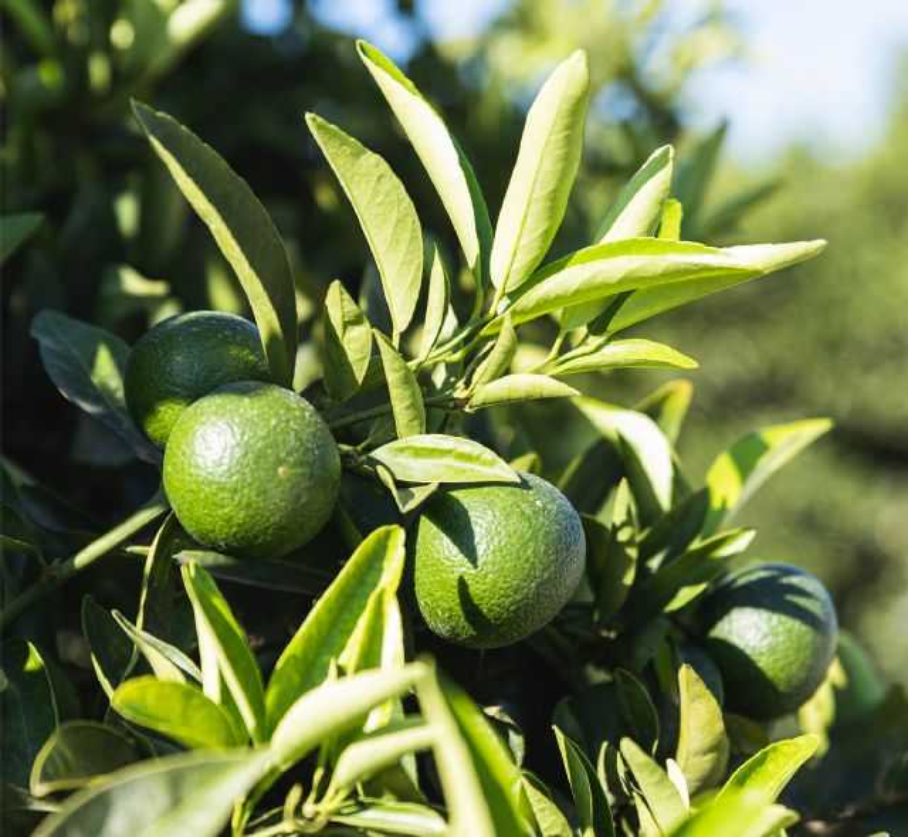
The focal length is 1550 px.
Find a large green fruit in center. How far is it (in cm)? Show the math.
Pixel: (495, 561)
Endpoints: (420, 612), (572, 507)
Size in pixels = sqrt((572 - 420)^2 + (612 - 507)^2) = 185 px
Physical size: about 6.2 cm
Depth = focal length * physical size / size in pixels = 1550 * 6.2 / 185 = 51.9 cm
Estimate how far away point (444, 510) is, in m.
0.523
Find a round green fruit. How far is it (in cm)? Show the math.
Pixel: (251, 470)
Endpoints: (182, 414), (322, 525)
Size in pixels = sqrt((322 - 182)^2 + (525 - 414)^2) = 179 px
Physical size: about 5.8 cm
Depth = focal length * physical size / size in pixels = 1550 * 5.8 / 179 = 50.2 cm
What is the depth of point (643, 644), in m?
0.581
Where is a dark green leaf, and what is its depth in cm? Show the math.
Pixel: (234, 233)
Endpoints: (138, 102), (291, 383)
Size in pixels = sqrt((291 - 138)^2 + (383 - 102)^2) = 320 px
Physical size: about 10.5 cm
Depth = focal length * physical size / size in pixels = 1550 * 10.5 / 320 = 50.9 cm
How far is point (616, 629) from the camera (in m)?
0.605
